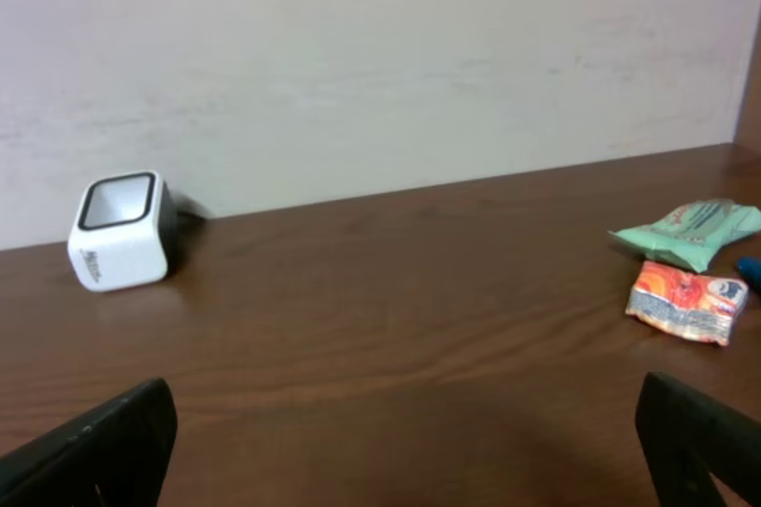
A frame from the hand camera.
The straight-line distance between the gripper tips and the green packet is 0.416 meters.
